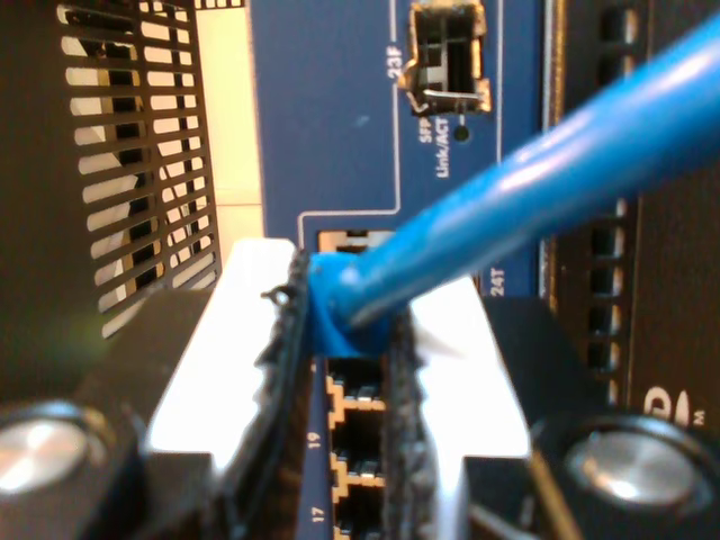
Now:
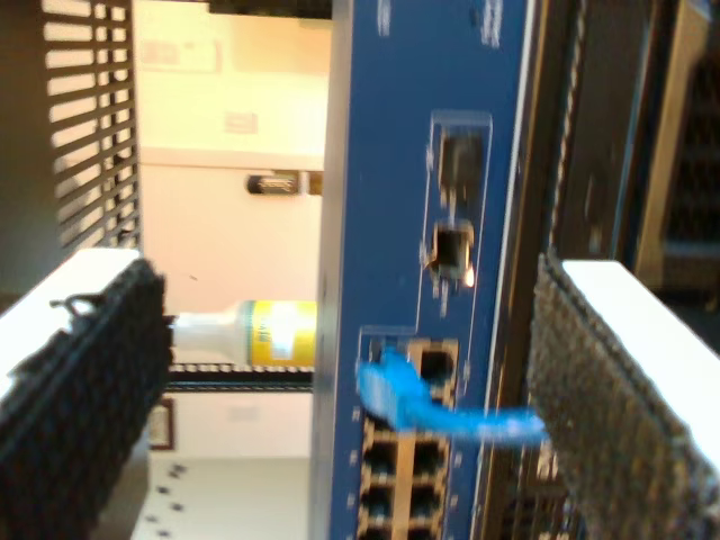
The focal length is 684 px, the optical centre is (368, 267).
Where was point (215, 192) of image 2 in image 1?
hidden
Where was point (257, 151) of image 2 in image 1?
hidden
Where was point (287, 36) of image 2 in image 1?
hidden
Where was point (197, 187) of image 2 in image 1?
hidden
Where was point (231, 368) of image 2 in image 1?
hidden
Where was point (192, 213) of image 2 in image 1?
hidden
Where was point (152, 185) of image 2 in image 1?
hidden
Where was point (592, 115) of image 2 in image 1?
out of view
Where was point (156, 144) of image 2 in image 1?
hidden
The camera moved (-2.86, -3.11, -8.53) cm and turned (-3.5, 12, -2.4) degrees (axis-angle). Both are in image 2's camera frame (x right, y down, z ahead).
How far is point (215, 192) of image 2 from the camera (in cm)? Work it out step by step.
In image 1: hidden, so can't triangulate
Estimated depth: about 248.1 cm
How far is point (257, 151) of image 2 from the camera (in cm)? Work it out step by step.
In image 1: hidden, so can't triangulate
Estimated depth: about 245.5 cm
